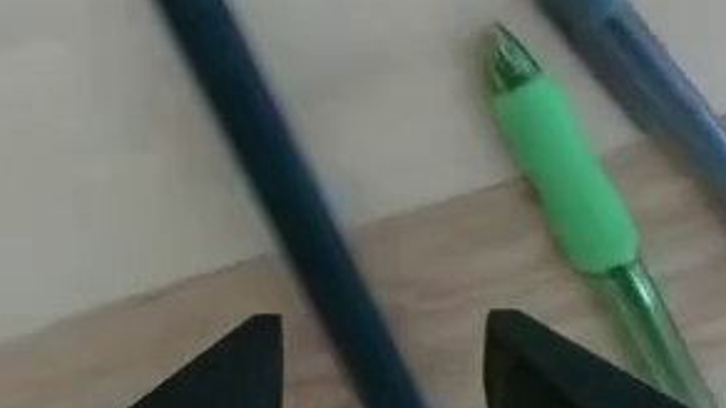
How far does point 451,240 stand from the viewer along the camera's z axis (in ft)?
0.465

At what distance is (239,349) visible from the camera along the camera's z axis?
0.297 ft

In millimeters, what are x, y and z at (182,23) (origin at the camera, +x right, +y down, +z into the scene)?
(-28, -28, 125)

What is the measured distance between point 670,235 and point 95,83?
0.341 ft

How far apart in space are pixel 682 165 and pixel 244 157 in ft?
0.255

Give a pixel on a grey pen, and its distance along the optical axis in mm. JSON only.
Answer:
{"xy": [672, 118], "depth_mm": 144}

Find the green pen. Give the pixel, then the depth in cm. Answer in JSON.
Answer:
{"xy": [575, 192], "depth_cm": 13.6}

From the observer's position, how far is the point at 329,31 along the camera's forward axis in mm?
132

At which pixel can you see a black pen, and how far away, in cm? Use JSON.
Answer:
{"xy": [299, 242], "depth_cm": 13.4}

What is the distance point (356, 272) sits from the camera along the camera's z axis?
0.452ft

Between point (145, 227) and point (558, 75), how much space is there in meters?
0.074

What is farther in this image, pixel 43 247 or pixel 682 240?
pixel 682 240

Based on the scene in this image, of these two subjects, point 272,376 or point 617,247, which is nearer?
point 272,376

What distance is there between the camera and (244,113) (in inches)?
5.07

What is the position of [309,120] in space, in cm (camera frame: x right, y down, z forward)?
(-0.9, -1.4, 13.4)

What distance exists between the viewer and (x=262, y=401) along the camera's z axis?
8.5cm

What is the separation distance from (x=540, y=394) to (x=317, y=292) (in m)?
0.056

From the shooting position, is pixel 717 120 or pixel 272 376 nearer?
pixel 272 376

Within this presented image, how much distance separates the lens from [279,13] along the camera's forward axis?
0.426 ft

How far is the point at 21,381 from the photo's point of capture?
0.433ft
